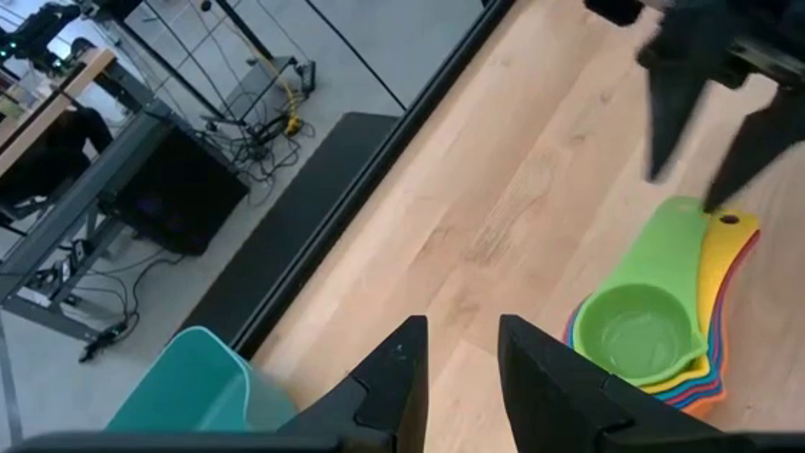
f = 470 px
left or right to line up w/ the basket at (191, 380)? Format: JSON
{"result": "left"}

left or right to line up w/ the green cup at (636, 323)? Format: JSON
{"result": "right"}

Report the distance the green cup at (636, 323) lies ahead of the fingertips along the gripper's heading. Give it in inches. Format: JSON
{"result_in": 5.8}

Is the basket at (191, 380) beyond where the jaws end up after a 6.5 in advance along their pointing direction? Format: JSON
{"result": true}

